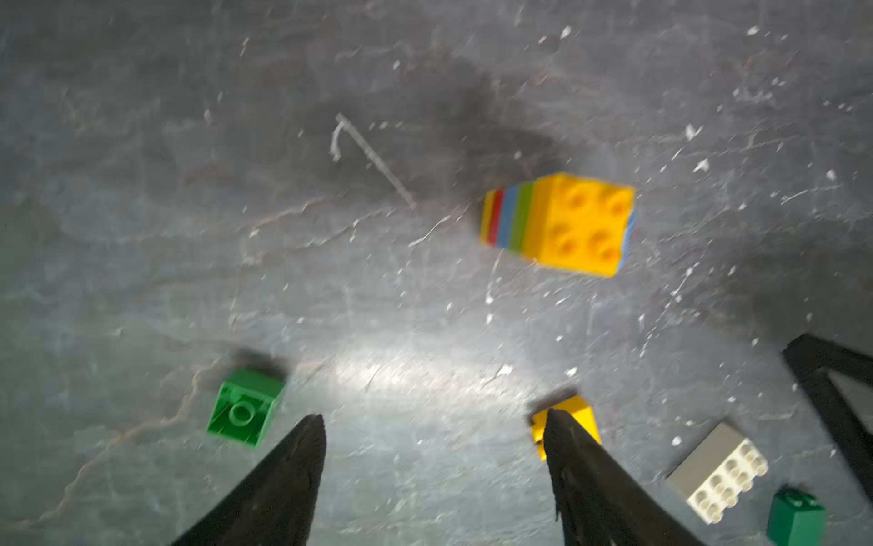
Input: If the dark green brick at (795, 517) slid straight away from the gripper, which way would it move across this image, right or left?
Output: right
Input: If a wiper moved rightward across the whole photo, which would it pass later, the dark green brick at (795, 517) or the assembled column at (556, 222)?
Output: the dark green brick
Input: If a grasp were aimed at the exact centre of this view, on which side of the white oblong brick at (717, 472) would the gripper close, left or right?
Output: left
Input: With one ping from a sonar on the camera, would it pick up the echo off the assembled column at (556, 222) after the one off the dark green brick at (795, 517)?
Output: no
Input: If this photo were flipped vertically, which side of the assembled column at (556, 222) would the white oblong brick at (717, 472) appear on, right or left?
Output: right
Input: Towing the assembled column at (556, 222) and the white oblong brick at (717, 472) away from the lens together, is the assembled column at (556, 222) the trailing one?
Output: yes
